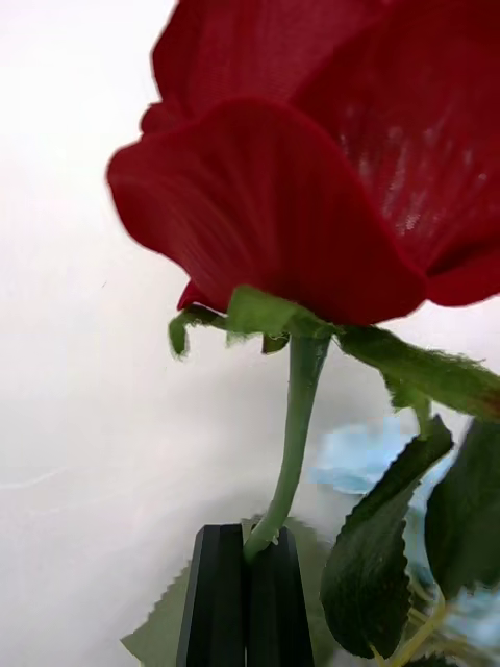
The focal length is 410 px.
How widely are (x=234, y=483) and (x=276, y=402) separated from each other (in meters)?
0.046

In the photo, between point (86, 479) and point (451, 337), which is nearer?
point (86, 479)

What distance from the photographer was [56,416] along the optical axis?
196mm

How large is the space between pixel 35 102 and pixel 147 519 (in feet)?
0.764

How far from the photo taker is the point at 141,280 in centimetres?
21.7

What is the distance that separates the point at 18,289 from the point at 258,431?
14.2 cm

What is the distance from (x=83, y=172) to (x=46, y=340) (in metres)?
0.095

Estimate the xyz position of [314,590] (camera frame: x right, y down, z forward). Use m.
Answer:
(0.033, 0.127, 0.200)

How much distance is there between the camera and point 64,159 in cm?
22.3

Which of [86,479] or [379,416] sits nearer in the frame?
[86,479]

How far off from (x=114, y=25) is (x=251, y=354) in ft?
0.718

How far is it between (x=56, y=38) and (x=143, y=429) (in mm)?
233

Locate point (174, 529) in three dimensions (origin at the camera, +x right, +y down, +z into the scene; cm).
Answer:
(-3.5, 9.4, 19.5)

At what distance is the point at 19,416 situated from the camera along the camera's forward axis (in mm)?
193

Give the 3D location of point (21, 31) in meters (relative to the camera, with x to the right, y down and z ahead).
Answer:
(-0.132, -0.176, 0.235)

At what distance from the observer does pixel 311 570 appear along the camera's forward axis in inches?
7.94

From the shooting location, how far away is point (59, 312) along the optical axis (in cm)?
20.6

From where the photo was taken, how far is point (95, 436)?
19.7 centimetres

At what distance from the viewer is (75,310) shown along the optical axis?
0.682 feet

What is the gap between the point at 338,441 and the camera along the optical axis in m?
0.218

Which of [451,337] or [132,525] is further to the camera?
[451,337]
